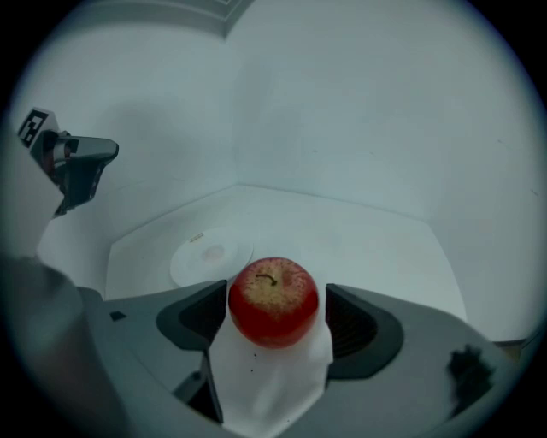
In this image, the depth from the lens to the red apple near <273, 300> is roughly 6.6 cm.
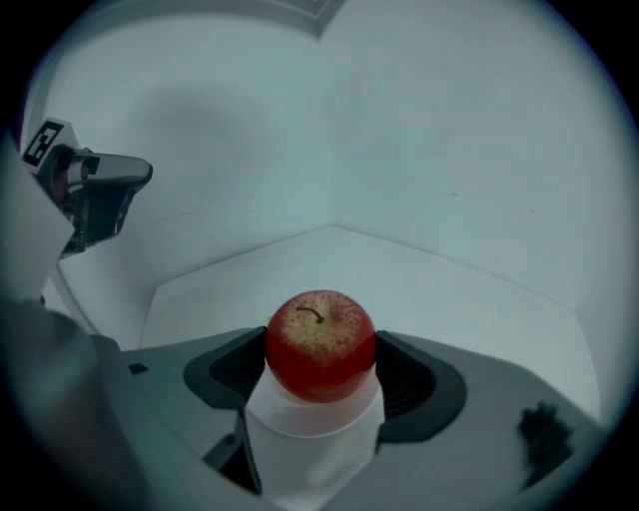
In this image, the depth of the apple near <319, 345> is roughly 6.4 cm.
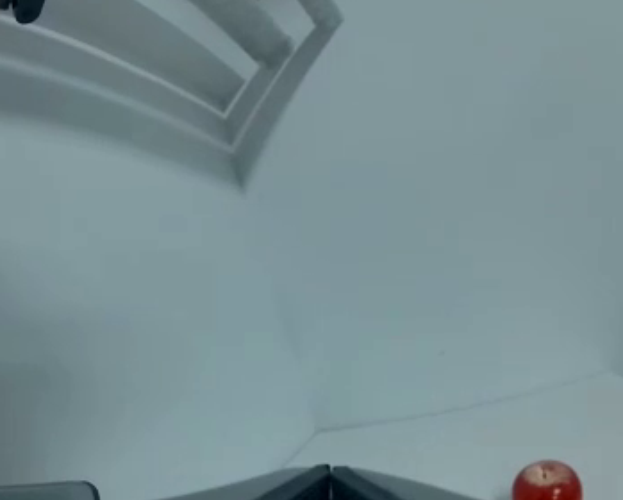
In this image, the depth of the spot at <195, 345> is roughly 52.0 cm.
